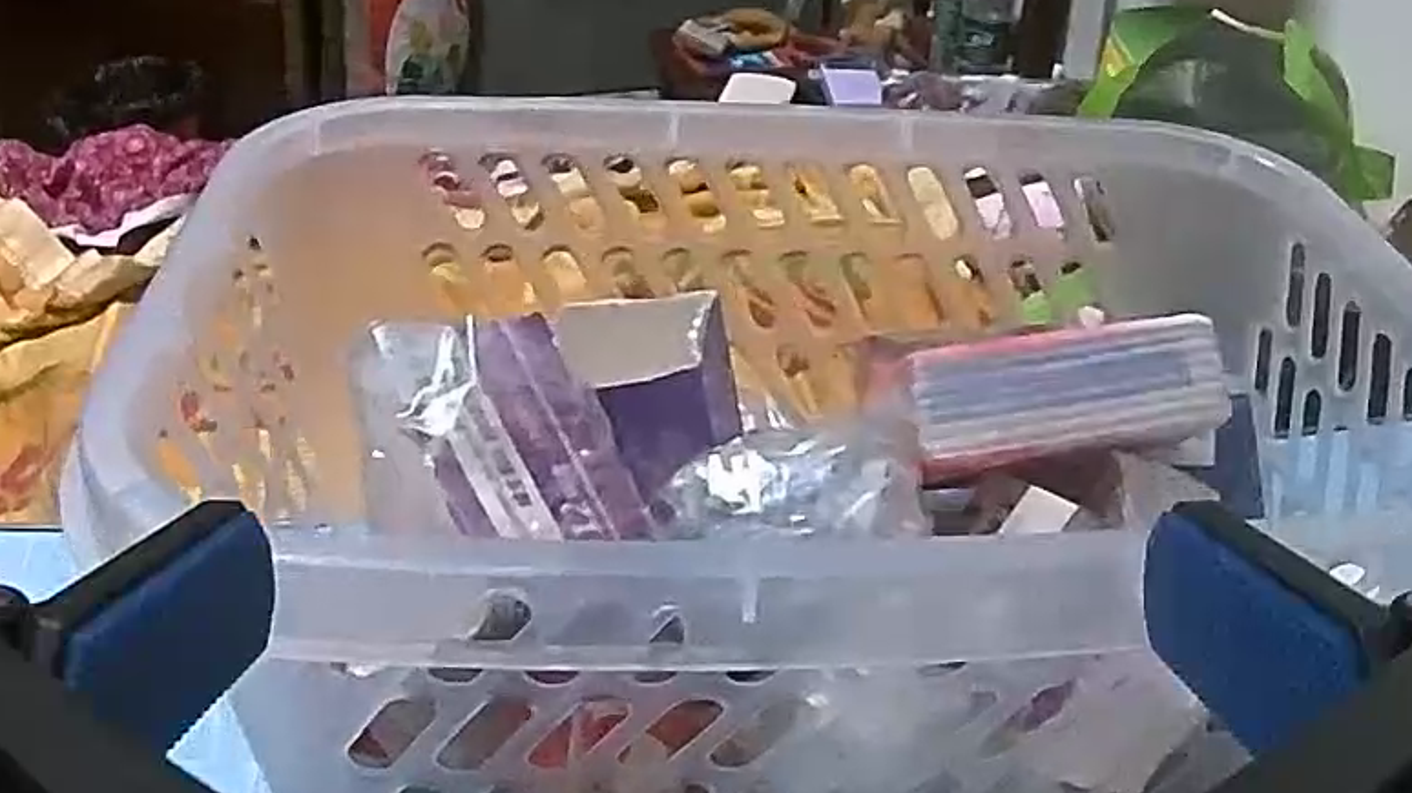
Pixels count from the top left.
If a spotlight crossed the photo starting at the right edge, would it light the flat striped box at (1073, 391) after or before lighting the centre? Return JSON.
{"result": "before"}

Would the flat striped box at (1073, 391) be on the left or right hand side of a person facing the camera head-on? Return JSON.
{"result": "left"}

